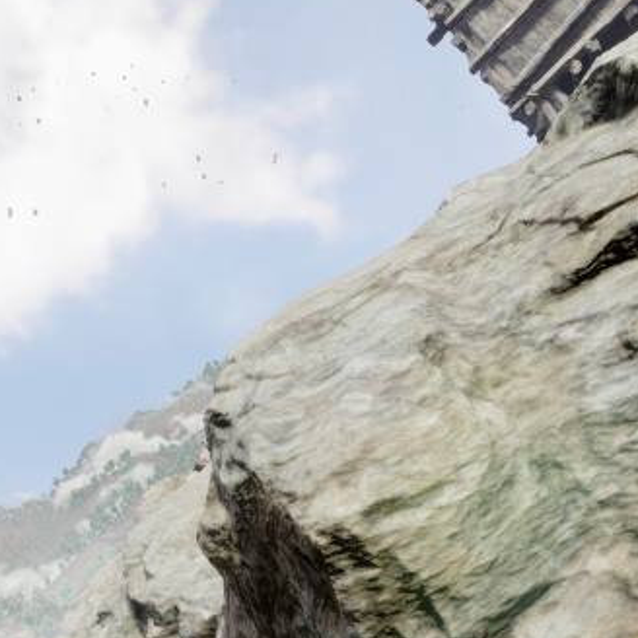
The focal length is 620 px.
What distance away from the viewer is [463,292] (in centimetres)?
362

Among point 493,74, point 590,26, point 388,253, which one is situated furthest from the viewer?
point 493,74

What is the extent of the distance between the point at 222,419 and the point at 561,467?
1.82m

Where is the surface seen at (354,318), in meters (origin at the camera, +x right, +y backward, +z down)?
(0.20, -3.59, 0.01)

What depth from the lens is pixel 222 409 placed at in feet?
11.7

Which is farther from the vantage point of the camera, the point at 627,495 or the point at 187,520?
the point at 187,520

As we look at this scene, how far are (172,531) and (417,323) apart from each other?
5.21 meters

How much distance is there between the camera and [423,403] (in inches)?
104

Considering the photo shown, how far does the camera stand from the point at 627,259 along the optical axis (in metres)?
3.00

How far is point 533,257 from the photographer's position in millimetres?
3363

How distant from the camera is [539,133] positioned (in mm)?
12817

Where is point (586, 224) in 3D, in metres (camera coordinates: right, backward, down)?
(1.32, -3.15, -0.46)

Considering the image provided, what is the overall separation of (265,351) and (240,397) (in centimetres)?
35

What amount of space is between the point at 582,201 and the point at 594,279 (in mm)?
447

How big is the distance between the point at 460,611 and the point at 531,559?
13.9 inches

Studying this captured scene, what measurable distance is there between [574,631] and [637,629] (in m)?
0.20

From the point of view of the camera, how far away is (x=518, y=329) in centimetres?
307

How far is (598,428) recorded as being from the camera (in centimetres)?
253

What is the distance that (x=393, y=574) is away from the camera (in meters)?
2.19

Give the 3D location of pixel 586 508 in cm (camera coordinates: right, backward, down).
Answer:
(105, -245, 76)

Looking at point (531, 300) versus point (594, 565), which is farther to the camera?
point (531, 300)

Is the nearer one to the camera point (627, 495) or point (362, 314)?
point (627, 495)

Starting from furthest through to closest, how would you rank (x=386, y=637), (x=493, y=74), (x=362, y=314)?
1. (x=493, y=74)
2. (x=362, y=314)
3. (x=386, y=637)
